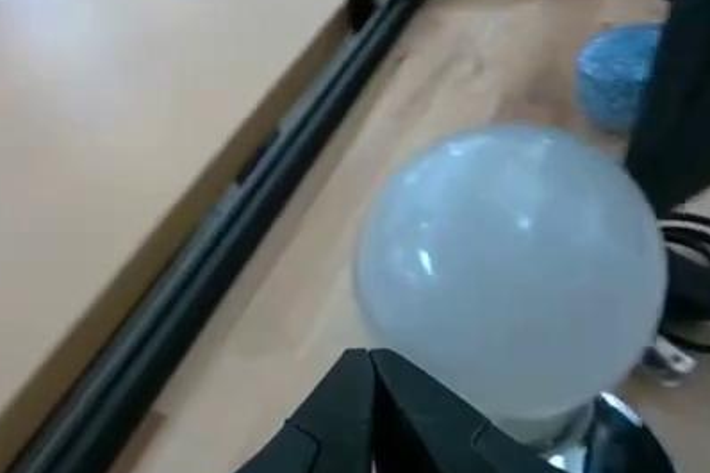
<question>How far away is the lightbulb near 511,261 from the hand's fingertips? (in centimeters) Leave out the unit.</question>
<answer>3.5</answer>
